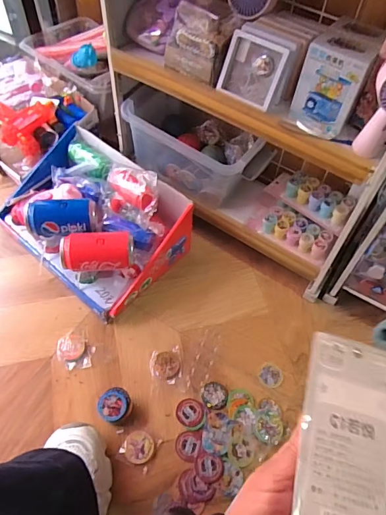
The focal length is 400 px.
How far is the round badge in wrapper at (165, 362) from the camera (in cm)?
72.0
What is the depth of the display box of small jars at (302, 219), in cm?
77.1
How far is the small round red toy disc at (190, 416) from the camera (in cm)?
67.8
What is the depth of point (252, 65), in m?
0.570
